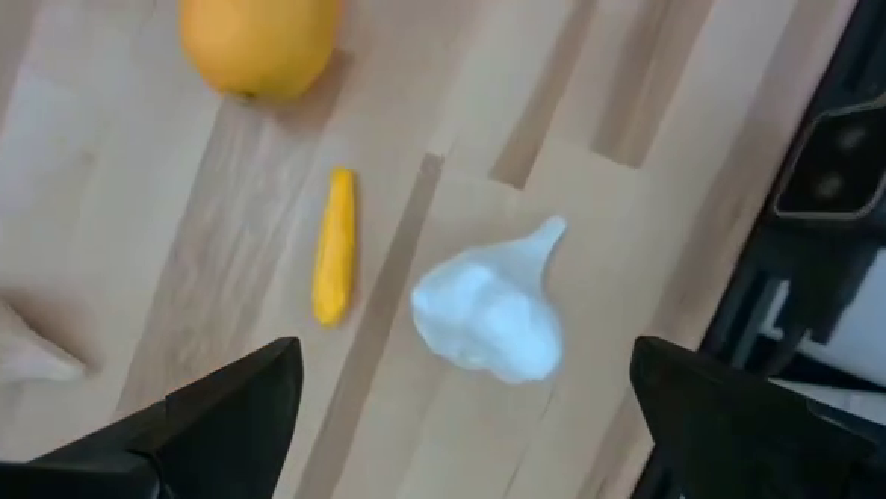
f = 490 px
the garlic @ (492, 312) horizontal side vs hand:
Right.
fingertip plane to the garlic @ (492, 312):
0.05 metres.
